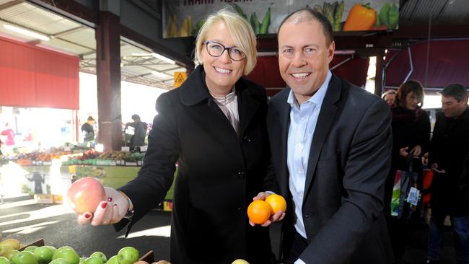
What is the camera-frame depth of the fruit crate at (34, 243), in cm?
147.2
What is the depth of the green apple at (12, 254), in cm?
126.6
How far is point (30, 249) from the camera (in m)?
1.331
